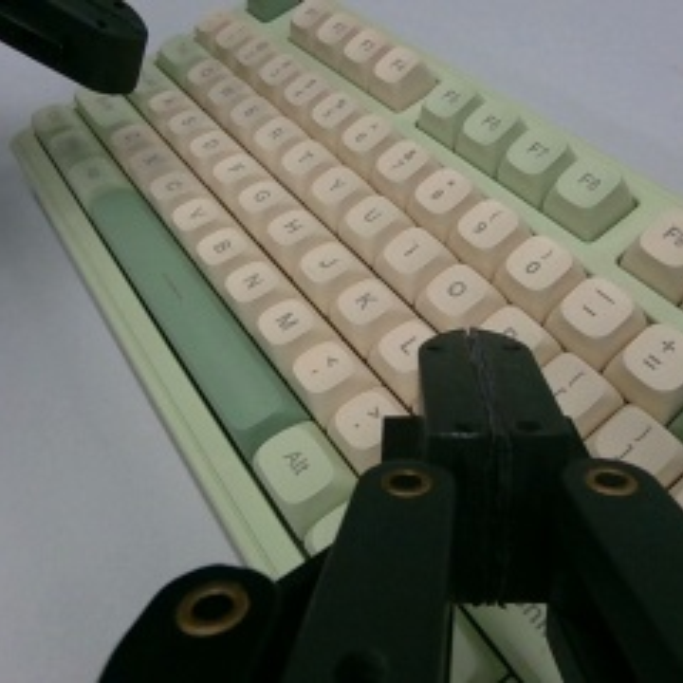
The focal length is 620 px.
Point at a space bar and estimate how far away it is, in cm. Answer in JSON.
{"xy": [254, 405], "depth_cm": 14.8}
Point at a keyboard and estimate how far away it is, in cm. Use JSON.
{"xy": [317, 206], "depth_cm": 18.6}
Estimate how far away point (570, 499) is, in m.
0.066
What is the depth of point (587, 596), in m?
0.065
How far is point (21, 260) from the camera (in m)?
0.235
